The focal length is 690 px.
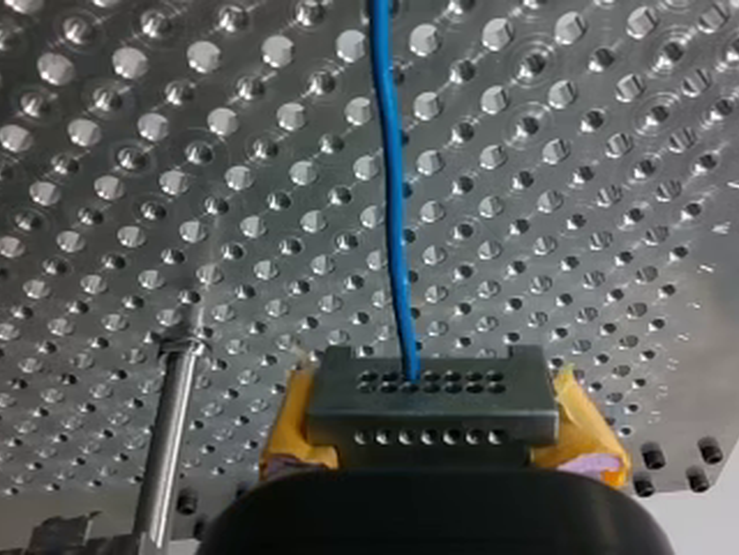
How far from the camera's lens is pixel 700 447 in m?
0.35

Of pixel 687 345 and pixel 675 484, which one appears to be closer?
pixel 687 345

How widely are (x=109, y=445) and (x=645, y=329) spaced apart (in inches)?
9.65

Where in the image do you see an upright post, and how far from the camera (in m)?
(172,422), 0.256 m

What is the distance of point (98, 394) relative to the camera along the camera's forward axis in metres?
0.30

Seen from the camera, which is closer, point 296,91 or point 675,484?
point 296,91

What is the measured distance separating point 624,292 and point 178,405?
0.576ft

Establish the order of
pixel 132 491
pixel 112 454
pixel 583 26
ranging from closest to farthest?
1. pixel 583 26
2. pixel 112 454
3. pixel 132 491

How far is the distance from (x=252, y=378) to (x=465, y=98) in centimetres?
15.4

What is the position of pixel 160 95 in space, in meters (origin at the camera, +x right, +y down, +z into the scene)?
(-0.059, -0.051, 0.204)

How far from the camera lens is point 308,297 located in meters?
0.26

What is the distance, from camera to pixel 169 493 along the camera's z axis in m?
0.24

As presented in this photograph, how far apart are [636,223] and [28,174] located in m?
0.20

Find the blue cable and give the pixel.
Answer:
(391, 209)

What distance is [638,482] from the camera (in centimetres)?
37.6

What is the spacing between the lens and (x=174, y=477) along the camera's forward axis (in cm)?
24.4

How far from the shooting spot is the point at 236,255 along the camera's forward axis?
24.8cm

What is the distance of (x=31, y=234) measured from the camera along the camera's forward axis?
23.9 centimetres

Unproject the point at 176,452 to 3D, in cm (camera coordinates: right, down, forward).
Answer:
(-6.8, 6.2, 25.1)
